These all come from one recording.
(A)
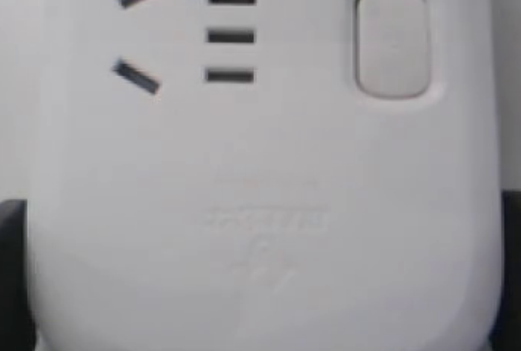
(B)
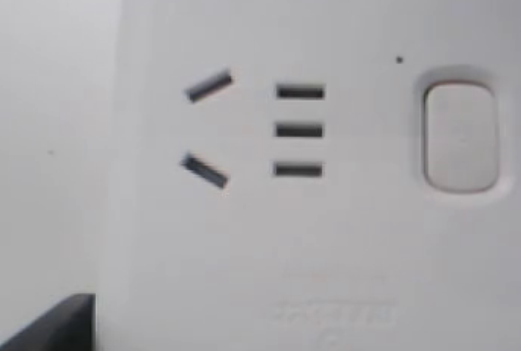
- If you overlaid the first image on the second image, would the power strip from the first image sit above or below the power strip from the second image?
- Above.
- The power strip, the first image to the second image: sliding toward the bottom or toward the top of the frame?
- Toward the bottom.
